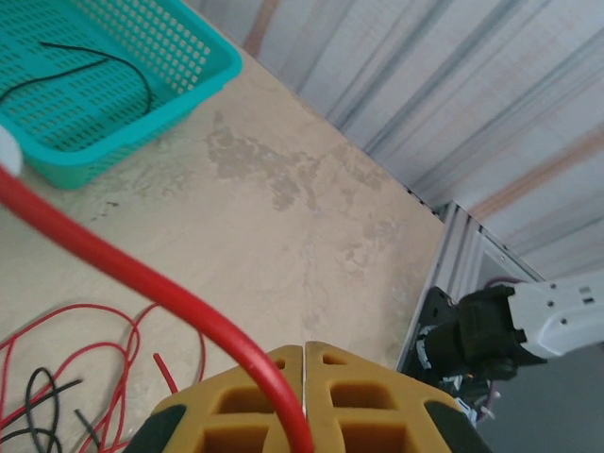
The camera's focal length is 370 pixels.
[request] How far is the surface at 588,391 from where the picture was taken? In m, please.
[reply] 0.599
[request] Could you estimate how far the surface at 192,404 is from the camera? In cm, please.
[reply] 6.4
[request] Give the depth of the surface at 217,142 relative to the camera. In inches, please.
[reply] 19.5
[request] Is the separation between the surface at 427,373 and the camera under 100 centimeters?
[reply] yes
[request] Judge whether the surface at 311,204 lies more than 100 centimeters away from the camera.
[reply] no
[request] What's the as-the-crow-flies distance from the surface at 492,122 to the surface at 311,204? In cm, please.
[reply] 31.9
